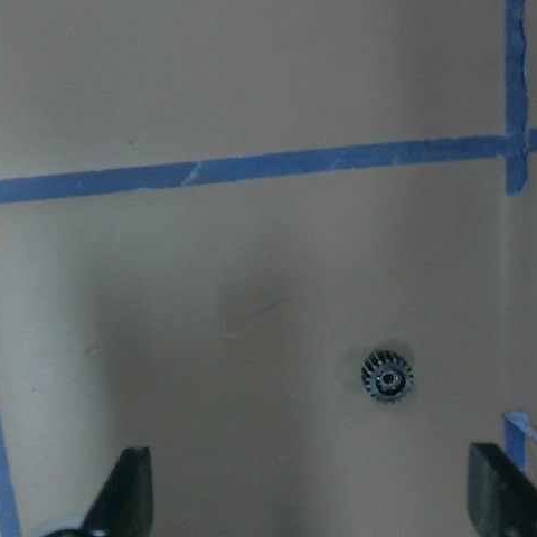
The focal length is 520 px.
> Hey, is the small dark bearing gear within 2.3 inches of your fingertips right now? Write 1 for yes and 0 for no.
0
